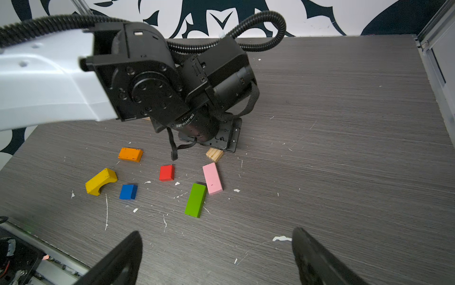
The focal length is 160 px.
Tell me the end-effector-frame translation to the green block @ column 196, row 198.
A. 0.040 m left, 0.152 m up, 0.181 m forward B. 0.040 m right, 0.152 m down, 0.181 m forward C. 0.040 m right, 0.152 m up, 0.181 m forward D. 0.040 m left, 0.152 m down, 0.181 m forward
D
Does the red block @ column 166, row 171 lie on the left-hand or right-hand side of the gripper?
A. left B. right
A
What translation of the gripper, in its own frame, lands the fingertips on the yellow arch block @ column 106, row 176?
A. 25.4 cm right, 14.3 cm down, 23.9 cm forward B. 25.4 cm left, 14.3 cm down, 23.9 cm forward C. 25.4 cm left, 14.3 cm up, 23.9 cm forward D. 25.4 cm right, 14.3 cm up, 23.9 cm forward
B
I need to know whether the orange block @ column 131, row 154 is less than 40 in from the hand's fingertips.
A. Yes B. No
A
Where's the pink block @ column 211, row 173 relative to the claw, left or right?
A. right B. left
B
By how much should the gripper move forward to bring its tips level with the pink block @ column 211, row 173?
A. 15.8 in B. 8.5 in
B
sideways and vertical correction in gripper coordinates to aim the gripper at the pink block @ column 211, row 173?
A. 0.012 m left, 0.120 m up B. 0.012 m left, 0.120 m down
B
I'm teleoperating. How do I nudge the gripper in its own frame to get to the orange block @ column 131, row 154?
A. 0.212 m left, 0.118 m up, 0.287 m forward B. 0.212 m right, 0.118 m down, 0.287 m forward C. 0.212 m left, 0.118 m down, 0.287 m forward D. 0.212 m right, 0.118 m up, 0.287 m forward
C
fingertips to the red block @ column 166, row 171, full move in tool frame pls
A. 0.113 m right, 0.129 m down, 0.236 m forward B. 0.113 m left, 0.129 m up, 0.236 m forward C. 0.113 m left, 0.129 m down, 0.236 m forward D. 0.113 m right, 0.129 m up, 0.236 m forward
C
